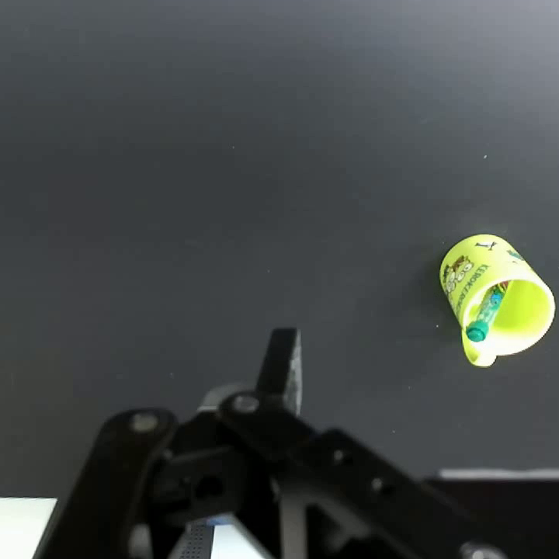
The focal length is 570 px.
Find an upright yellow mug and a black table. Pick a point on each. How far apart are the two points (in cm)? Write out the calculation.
Upright yellow mug: pixel (519, 310), depth ≈ 56.4 cm
Black table: pixel (222, 194), depth ≈ 53.7 cm
Difference across the image ≈ 30.8 cm
Depth difference = 56.4 − 53.7 = 2.7 cm
Straight-line distance = √(difference across the image² + depth difference²) = √(30.8² + 2.7²) = 30.9 cm
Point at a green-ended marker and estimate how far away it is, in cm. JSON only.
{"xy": [487, 312], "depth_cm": 52.6}
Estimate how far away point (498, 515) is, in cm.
8.8
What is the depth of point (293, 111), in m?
0.508
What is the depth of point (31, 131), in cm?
49.4
